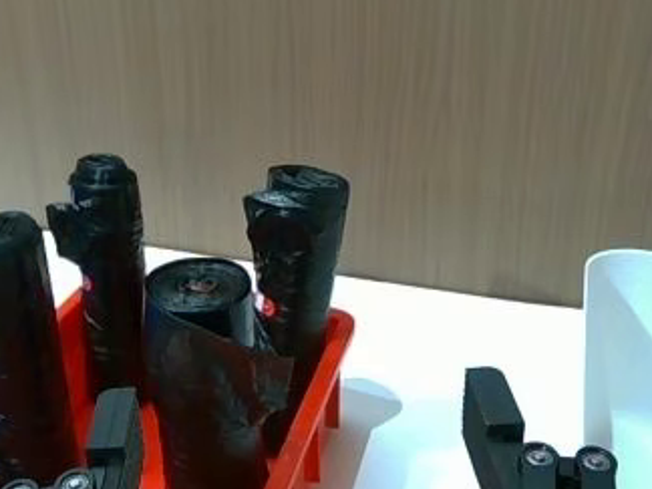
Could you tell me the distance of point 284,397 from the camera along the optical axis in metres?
0.329

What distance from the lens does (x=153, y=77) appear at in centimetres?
63.2

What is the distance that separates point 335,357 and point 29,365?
0.163 meters

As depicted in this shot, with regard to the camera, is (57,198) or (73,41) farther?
(57,198)

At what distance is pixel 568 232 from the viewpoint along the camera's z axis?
60.2 cm

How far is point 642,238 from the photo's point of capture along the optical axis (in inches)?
23.21

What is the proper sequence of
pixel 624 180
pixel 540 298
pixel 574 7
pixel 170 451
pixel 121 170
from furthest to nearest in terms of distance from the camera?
pixel 540 298 > pixel 624 180 > pixel 574 7 > pixel 121 170 > pixel 170 451

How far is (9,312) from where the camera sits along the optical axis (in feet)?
1.205

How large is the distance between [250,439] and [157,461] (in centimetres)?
13.7

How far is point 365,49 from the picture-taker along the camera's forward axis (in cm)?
57.7

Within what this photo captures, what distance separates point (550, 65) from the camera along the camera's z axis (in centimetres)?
54.9

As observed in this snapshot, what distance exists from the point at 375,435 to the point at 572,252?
8.63 inches

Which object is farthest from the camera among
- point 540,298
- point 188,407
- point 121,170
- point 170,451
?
point 540,298

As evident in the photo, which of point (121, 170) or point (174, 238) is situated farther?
point (174, 238)

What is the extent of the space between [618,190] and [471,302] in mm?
139

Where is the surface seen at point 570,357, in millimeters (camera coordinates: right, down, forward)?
(171, 78, 578)

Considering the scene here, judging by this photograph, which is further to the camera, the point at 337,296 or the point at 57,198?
the point at 57,198

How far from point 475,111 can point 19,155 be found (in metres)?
0.407

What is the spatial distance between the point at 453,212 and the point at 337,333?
0.625 feet

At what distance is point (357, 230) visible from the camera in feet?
2.127

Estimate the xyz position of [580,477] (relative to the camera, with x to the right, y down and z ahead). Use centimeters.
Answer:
(4.3, 3.9, 14.2)

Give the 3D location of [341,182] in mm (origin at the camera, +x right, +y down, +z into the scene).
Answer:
(8, -35, 434)

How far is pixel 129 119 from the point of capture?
2.151ft
